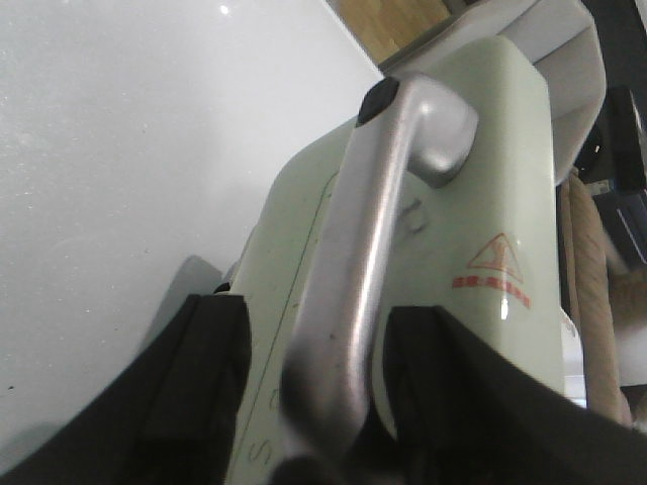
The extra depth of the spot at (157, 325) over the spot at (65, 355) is two inches.
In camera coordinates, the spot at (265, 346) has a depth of seven inches.
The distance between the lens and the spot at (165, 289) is thirteen inches.
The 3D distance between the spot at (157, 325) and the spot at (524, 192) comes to ten inches.
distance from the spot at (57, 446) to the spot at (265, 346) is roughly five inches
